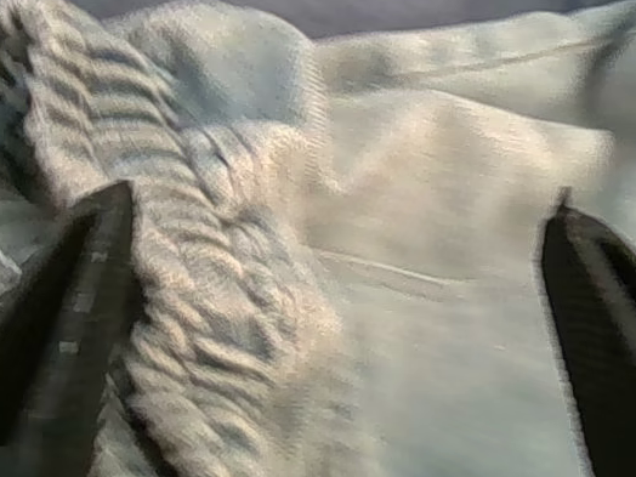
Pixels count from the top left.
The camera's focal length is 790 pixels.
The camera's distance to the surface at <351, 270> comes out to 251 mm.
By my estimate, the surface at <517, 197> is 266 mm from the camera.
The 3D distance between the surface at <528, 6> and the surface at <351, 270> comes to 141 mm.
